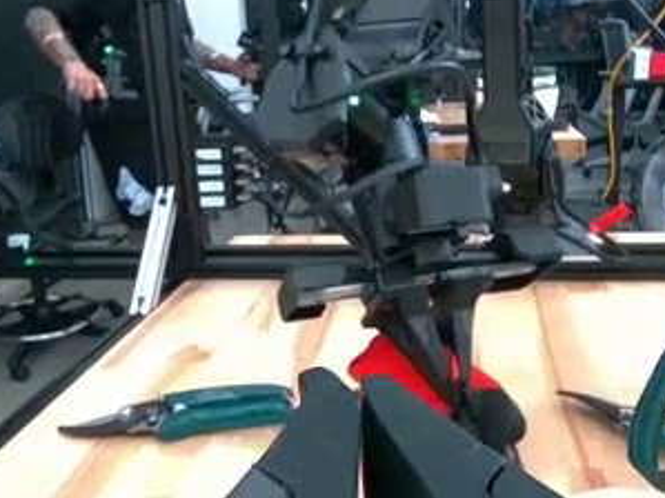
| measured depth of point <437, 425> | 8.6cm. |
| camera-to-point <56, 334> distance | 276.6cm. |
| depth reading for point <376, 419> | 8.9cm. |
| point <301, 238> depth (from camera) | 90.4cm. |
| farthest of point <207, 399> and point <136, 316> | Point <136, 316>. |
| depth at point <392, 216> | 44.0cm. |
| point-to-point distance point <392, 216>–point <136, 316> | 36.8cm. |
